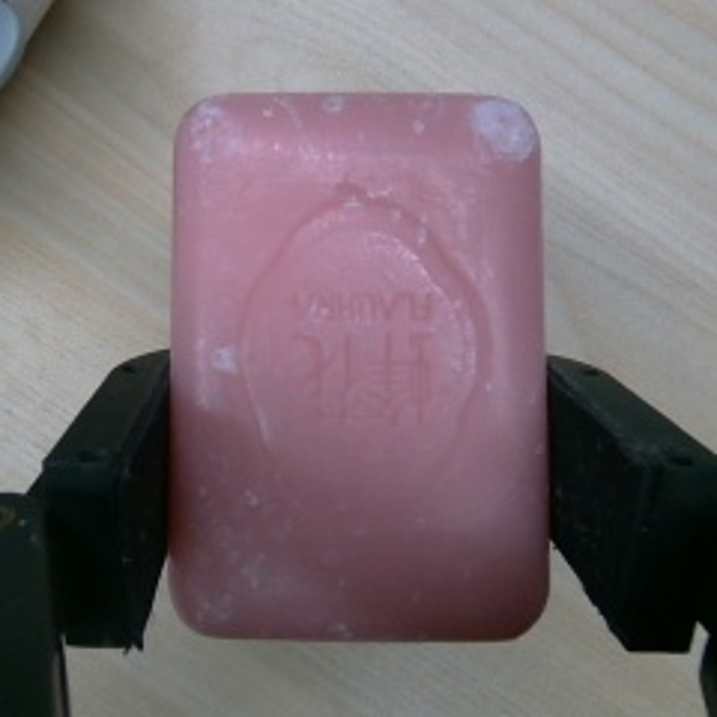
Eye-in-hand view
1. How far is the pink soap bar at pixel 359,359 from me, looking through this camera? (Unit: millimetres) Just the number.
84
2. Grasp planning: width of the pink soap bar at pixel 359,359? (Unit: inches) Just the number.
1.9
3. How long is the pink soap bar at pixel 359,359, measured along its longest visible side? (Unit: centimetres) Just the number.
7.1
